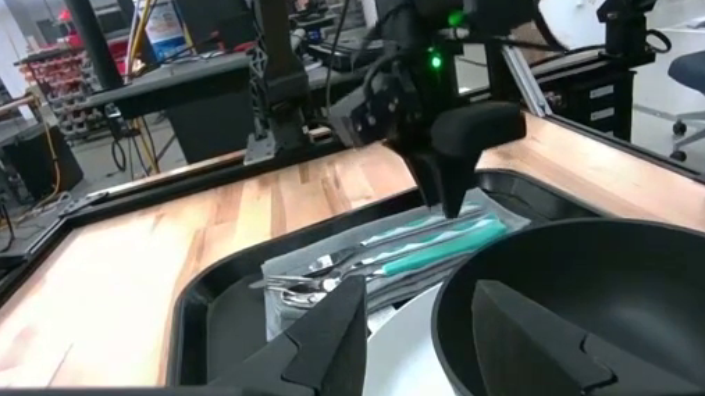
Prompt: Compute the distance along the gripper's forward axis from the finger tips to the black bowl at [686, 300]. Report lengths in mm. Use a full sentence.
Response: Projected onto the approach axis, the distance from the fingertips to the black bowl at [686, 300] comes to 103 mm.

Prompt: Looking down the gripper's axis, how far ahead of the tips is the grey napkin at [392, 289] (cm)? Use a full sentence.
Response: Looking down the gripper's axis, the fingertips are behind the grey napkin at [392, 289] by 21.7 cm.

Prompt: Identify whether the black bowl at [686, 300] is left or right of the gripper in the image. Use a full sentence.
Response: Horizontally, the black bowl at [686, 300] is offset from the gripper to the right.

